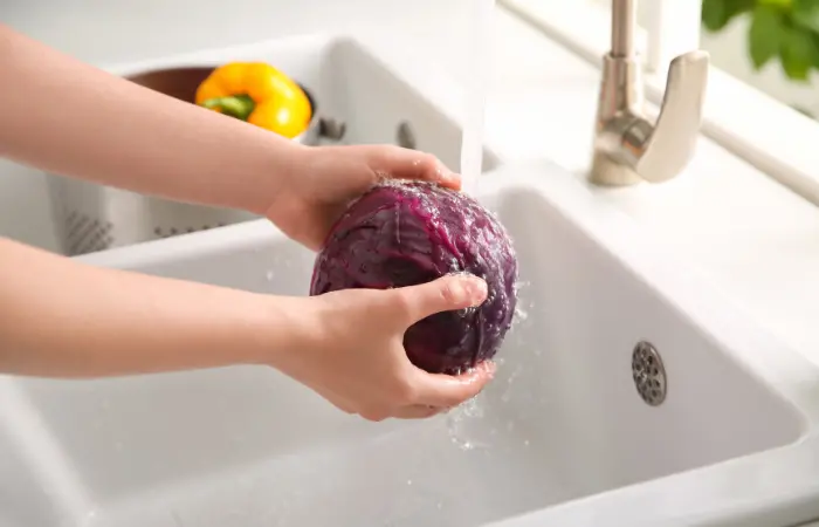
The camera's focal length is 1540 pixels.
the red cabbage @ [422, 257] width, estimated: 0.13 meters
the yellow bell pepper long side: 0.10 meters
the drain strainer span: 0.05 meters
